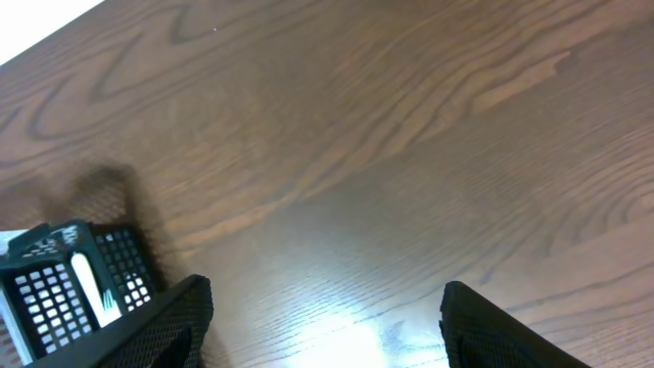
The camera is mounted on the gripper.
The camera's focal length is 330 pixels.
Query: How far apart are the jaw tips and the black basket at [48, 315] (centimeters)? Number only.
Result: 44.5
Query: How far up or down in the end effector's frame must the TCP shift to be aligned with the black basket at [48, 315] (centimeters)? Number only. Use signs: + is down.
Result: 22.7
